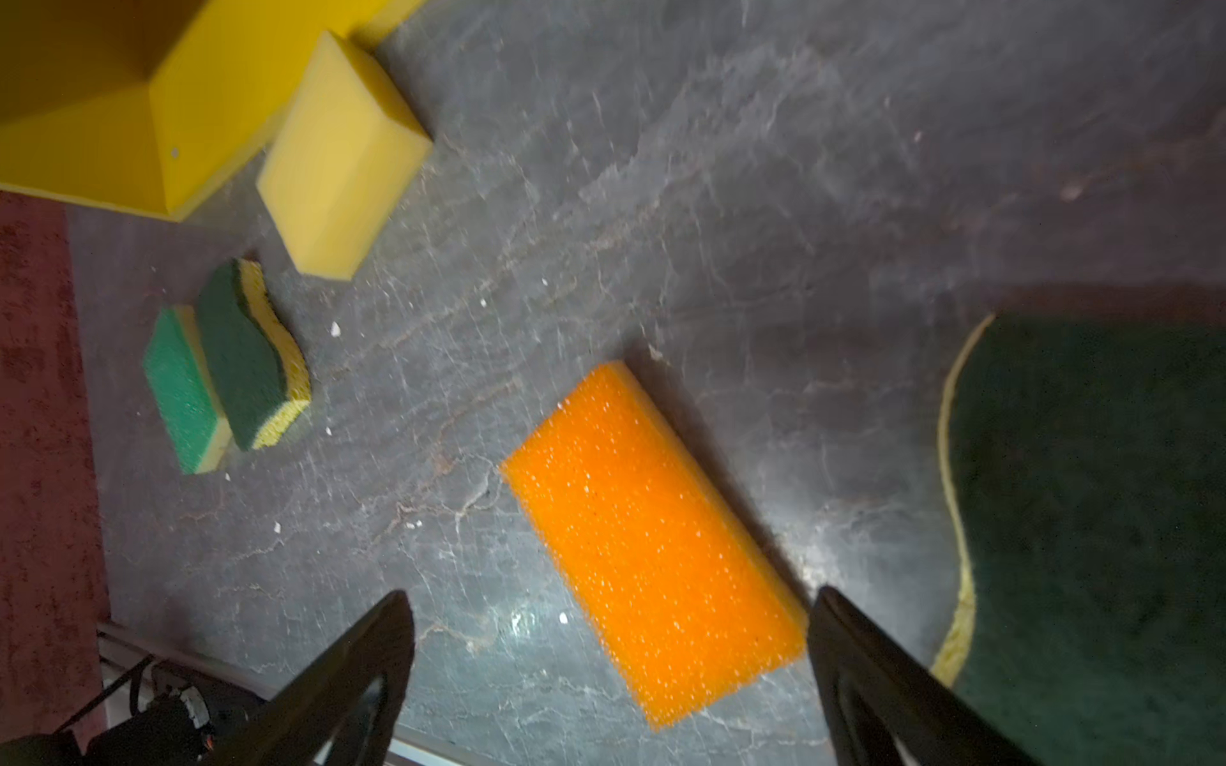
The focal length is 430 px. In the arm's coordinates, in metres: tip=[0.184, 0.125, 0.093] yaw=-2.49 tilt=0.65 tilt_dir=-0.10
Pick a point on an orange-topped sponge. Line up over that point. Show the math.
Orange-topped sponge: pixel (687, 602)
Going straight down, the gripper lands at: (695, 527)
Offset right in the image ≈ -0.003 m
Offset up in the image ≈ -0.025 m
Image right, in the arm's axes = (cos(yaw), sin(yaw)) = (cos(-2.49), sin(-2.49)) = (-0.795, -0.606)
Image up, in the arm's axes = (-sin(yaw), cos(yaw)) = (0.606, -0.795)
Move = offset right * image right + offset up * image up = -0.003 * (-0.795, -0.606) + (-0.025) * (0.606, -0.795) = (-0.013, 0.022) m
New position = tip + move = (0.184, 0.125) + (-0.013, 0.022) = (0.171, 0.147) m
Distance to move = sqrt((-0.013)^2 + 0.022^2) = 0.026 m
Already lined up (within 0.02 m)? 0.026 >= 0.02, so no
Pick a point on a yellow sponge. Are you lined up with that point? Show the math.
Yellow sponge: pixel (351, 147)
Going straight down, the gripper lands at: (695, 527)
Offset right in the image ≈ -0.172 m
Offset up in the image ≈ 0.150 m
Image right, in the arm's axes = (cos(yaw), sin(yaw)) = (cos(-2.49), sin(-2.49)) = (-0.795, -0.606)
Image up, in the arm's axes = (-sin(yaw), cos(yaw)) = (0.606, -0.795)
Move = offset right * image right + offset up * image up = -0.172 * (-0.795, -0.606) + 0.150 * (0.606, -0.795) = (0.228, -0.015) m
New position = tip + move = (0.184, 0.125) + (0.228, -0.015) = (0.412, 0.110) m
Distance to move = sqrt(0.228^2 + (-0.015)^2) = 0.228 m
Lined up (within 0.02 m)? 0.228 >= 0.02, so no
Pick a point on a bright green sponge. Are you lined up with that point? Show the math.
Bright green sponge: pixel (176, 371)
Going straight down, the gripper lands at: (695, 527)
Offset right in the image ≈ -0.422 m
Offset up in the image ≈ 0.042 m
Image right, in the arm's axes = (cos(yaw), sin(yaw)) = (cos(-2.49), sin(-2.49)) = (-0.795, -0.606)
Image up, in the arm's axes = (-sin(yaw), cos(yaw)) = (0.606, -0.795)
Move = offset right * image right + offset up * image up = -0.422 * (-0.795, -0.606) + 0.042 * (0.606, -0.795) = (0.361, 0.222) m
New position = tip + move = (0.184, 0.125) + (0.361, 0.222) = (0.545, 0.347) m
Distance to move = sqrt(0.361^2 + 0.222^2) = 0.424 m
Lined up (within 0.02 m)? 0.424 >= 0.02, so no
